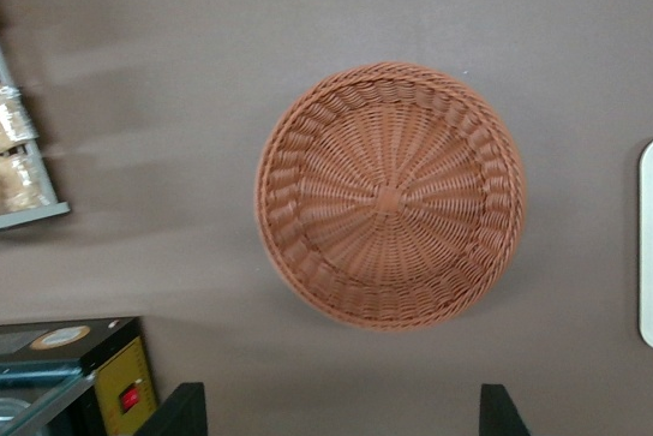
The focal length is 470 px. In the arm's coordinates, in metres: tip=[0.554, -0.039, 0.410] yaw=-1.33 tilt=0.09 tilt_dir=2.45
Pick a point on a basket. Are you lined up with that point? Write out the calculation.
Basket: at (390, 190)
Spot straight below the gripper: (392, 213)
Offset right in the picture: about -0.002 m
Offset up in the picture: about 0.027 m
Picture right, in the arm's axes = (cos(yaw), sin(yaw)) = (cos(-1.33), sin(-1.33)) = (0.238, -0.971)
Picture up, in the arm's axes = (-sin(yaw), cos(yaw)) = (0.971, 0.238)
Move = offset right * picture right + offset up * picture up = -0.002 * (0.238, -0.971) + 0.027 * (0.971, 0.238) = (0.026, 0.008) m
Target = tip + move = (0.554, -0.039) + (0.026, 0.008) = (0.580, -0.031) m
Length of the move = sqrt(0.026^2 + 0.008^2) = 0.027 m
Lined up (within 0.02 m)? 0.027 >= 0.02, so no
